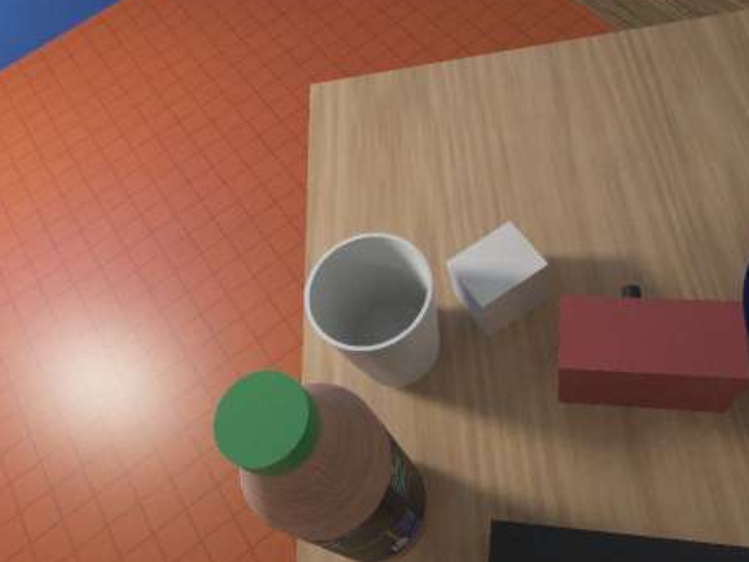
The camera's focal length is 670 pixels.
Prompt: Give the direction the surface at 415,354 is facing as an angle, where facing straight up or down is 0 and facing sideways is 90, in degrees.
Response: around 84 deg

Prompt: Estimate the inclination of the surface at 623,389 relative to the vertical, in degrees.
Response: around 0 deg

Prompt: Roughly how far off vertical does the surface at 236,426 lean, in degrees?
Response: around 90 deg

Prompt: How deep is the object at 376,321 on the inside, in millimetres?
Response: around 67mm

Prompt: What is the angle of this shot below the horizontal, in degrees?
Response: around 60 deg

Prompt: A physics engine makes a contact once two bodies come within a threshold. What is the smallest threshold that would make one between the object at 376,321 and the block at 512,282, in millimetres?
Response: around 16mm

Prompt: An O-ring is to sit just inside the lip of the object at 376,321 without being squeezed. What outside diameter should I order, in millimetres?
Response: around 58mm

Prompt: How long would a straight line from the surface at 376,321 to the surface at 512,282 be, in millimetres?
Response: around 86mm

